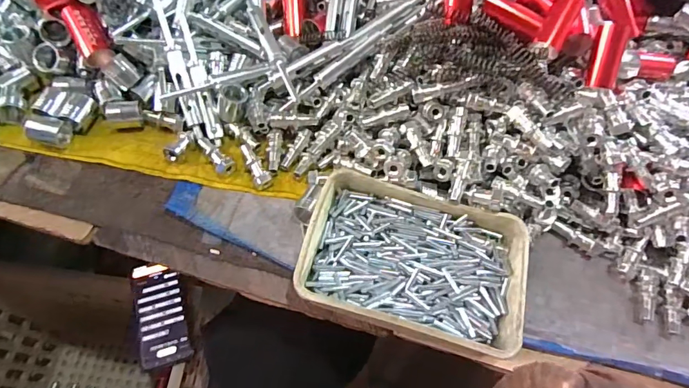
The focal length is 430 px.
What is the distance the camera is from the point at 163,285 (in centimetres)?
66.1

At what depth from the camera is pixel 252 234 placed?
0.43m

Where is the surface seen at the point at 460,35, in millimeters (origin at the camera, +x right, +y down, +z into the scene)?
(123, -167, 455)

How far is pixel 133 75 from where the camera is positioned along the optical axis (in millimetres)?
474

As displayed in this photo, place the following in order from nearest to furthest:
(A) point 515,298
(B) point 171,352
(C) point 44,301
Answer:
(A) point 515,298, (B) point 171,352, (C) point 44,301

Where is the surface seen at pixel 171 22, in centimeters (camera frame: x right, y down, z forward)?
(-19.7, -19.5, 48.9)

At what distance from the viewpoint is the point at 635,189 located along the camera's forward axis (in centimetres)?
43.9

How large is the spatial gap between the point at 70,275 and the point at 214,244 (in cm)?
61.8

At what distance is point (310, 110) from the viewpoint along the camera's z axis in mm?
494

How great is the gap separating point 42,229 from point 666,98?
0.66 m

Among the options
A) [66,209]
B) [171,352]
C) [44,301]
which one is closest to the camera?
[66,209]

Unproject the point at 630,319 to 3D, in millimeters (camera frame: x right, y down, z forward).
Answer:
(281, 123, 422)

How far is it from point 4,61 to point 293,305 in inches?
16.36

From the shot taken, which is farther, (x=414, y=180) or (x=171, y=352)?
(x=171, y=352)

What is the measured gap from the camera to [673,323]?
412 mm

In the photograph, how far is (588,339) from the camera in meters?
0.41

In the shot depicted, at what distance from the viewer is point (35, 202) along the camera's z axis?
432mm

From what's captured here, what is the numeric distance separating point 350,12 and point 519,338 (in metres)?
0.40

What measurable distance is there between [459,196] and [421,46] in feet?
0.55

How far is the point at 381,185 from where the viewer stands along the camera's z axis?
1.416ft

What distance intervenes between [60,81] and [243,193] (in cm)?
23.7

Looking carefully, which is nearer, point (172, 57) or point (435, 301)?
point (435, 301)

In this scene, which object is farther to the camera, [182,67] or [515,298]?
[182,67]
